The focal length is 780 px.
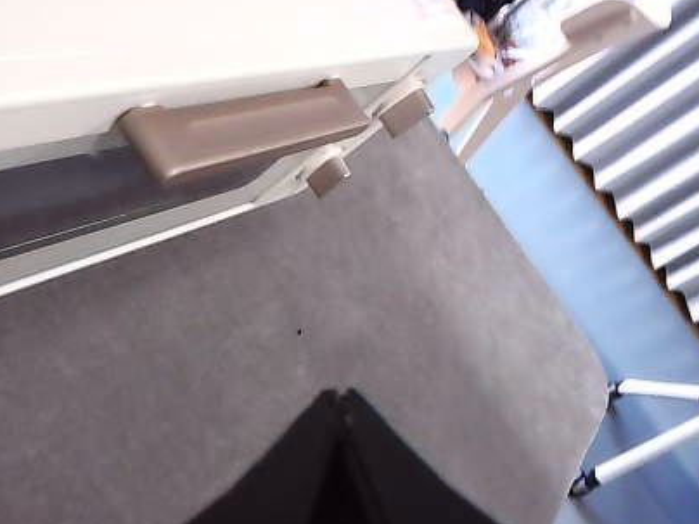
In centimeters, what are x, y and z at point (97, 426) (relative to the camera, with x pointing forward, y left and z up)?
(40.5, 13.0, -8.5)

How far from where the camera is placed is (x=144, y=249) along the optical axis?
0.483 metres

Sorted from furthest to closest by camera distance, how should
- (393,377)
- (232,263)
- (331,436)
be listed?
1. (393,377)
2. (232,263)
3. (331,436)

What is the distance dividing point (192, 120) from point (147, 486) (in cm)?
21.6

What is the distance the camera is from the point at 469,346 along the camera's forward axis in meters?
0.684

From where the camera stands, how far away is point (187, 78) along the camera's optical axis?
0.269 m

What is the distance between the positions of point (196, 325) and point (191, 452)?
8.1 centimetres

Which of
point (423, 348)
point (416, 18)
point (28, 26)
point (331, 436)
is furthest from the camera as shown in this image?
point (423, 348)

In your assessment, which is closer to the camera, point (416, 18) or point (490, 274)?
point (416, 18)

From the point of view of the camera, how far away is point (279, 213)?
59.1 cm

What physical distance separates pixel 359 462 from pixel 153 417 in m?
0.351

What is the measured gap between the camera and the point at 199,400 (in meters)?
0.457

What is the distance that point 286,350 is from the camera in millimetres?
526

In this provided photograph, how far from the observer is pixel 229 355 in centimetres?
48.9

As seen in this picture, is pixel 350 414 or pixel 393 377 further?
pixel 393 377

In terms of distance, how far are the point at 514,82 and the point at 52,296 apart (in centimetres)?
161.9

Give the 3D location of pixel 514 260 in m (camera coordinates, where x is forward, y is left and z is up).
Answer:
(0.819, -0.172, 0.002)

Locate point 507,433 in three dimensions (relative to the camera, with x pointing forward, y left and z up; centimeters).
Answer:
(66.1, -13.2, -14.3)

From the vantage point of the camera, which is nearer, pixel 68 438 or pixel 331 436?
pixel 331 436

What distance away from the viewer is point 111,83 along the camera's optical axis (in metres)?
0.241

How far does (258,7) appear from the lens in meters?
0.320

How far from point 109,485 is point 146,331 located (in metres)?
0.094

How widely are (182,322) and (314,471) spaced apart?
389 mm
